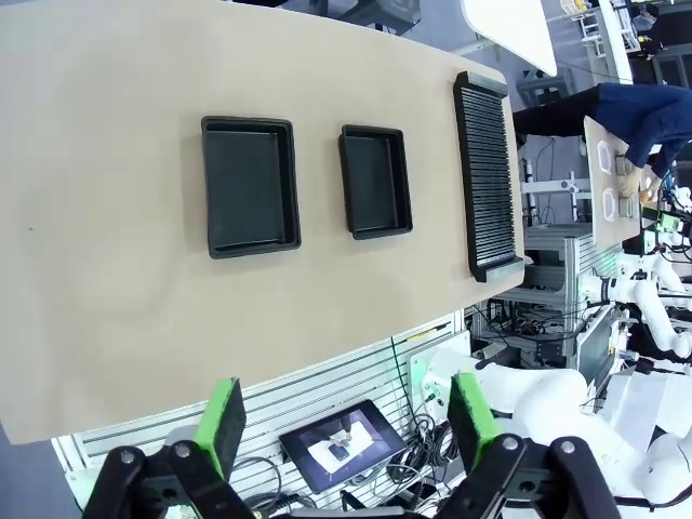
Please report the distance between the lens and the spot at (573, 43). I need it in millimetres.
3455 millimetres
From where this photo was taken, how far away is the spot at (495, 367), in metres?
0.887 metres
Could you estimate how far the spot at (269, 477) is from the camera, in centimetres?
73.7 centimetres
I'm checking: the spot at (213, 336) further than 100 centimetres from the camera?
no
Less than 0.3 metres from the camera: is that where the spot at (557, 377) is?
no
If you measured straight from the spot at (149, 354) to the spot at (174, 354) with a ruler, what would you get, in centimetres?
3.6 centimetres
